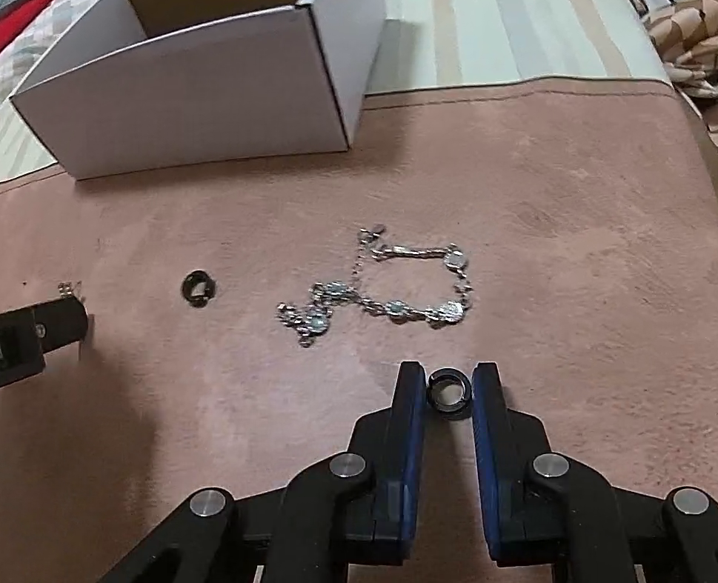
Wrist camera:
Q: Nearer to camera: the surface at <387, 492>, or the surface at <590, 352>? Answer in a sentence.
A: For the surface at <387, 492> versus the surface at <590, 352>, closer to the camera is the surface at <387, 492>.
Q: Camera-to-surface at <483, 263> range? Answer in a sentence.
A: The estimated depth of the surface at <483, 263> from the camera is 149 mm.
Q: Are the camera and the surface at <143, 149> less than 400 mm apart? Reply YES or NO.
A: YES
